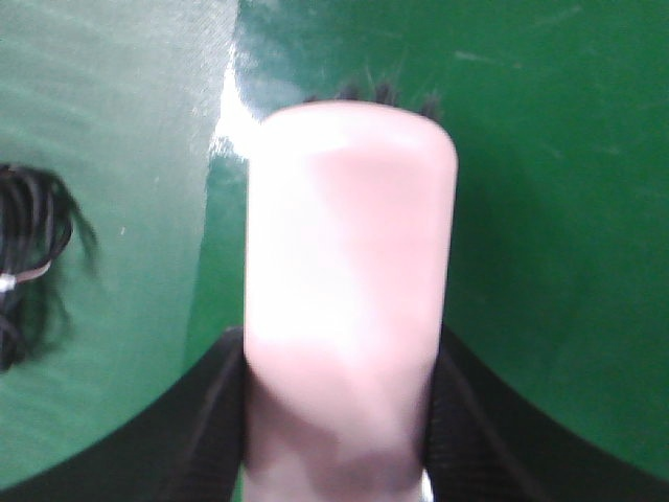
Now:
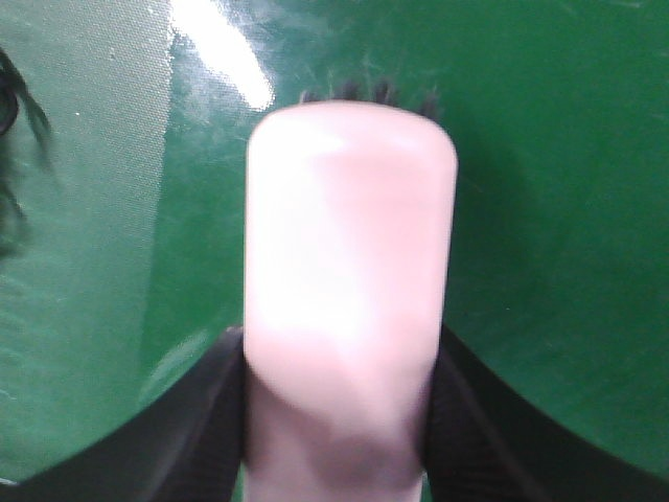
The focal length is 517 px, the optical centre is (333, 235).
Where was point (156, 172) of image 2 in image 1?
[190, 279]
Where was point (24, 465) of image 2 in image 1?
out of view
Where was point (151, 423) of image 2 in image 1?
on the gripper
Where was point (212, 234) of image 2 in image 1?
hidden
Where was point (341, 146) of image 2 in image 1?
moved
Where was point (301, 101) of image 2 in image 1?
hidden
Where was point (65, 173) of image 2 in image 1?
[108, 279]
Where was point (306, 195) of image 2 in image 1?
moved
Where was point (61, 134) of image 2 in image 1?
[106, 246]
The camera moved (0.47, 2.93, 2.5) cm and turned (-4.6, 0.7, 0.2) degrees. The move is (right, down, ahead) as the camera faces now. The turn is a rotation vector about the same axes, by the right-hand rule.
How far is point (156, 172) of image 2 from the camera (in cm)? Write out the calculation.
Same point in image 1: (190, 279)
Lens distortion: small
Without the rotation = (190, 279) rotated by (4.6, -0.7, -0.2) degrees = (184, 238)
Parallax in y = 238 - 172 = 66 px
Pixels from centre = 238 - 235 = 3 px
Depth = (focal length * move down - pixels from centre * move ahead) / parallax = (517 * 2.93 - 3 * 2.5) / 66 = (1514.81 - 7.5) / 66 = 1507.31 / 66 = 22.8 cm
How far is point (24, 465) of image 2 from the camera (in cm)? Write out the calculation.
Same point in image 1: out of view, so can't triangulate
Estimated depth ~ 28.1 cm
